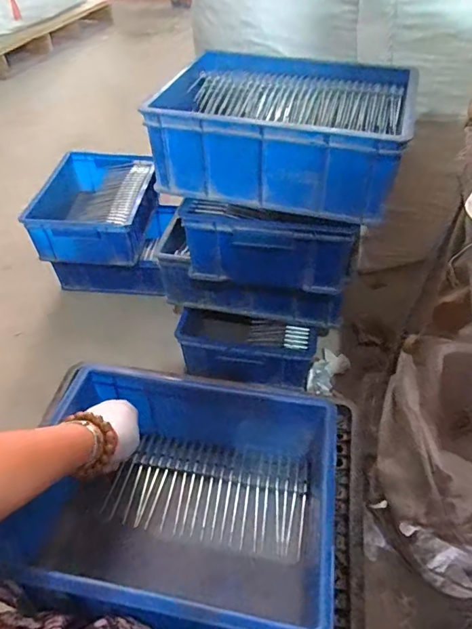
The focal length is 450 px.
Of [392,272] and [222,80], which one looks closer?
[222,80]

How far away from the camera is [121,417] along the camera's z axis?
55.4cm

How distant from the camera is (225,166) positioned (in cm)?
70.8

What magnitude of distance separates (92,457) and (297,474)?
0.283 meters

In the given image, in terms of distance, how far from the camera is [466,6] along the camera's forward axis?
2.647ft

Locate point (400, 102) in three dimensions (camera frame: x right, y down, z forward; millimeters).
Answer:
(276, -356, 746)

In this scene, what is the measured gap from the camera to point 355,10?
836 mm

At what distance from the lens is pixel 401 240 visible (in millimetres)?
1153

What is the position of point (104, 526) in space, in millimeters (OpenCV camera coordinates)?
(-164, 265, 555)

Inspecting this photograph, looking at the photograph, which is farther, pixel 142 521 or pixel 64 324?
pixel 64 324

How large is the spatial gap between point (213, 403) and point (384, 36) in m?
0.764

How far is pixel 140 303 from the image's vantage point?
1173 millimetres

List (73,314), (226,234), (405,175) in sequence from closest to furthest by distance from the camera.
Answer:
(226,234) < (405,175) < (73,314)

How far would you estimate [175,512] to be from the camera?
0.568 m

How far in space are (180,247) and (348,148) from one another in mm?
458

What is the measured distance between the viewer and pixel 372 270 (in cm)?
121.9

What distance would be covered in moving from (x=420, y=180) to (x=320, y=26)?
410 millimetres

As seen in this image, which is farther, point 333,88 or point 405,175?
point 405,175

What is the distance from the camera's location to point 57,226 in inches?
41.13

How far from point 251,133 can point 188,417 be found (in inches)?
16.36

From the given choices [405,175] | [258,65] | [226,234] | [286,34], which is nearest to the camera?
[226,234]

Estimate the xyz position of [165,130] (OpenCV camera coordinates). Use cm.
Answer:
(-11.0, -28.5, 69.0)

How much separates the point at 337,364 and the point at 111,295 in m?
0.614
